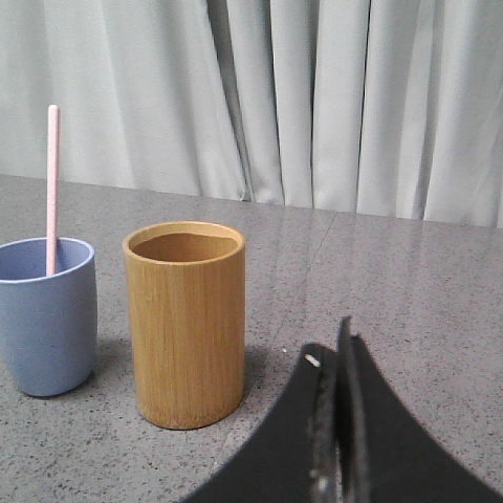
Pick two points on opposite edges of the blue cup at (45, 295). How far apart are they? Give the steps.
Physical size ≈ 12.0 cm
Edge pixels: (45, 239), (45, 395)
Size in the image = 395 − 239 = 156 px
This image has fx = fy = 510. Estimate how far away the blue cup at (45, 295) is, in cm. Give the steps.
Distance = focal length × physical size ÷ size in the image = 510 × 12.0 ÷ 156 = 39.2 cm
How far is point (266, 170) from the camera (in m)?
0.83
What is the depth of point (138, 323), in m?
0.35
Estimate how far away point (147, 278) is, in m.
0.33
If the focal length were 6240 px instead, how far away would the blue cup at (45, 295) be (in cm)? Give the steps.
Distance = focal length × physical size ÷ size in the image = 6240 × 12.0 ÷ 156 = 480.0 cm
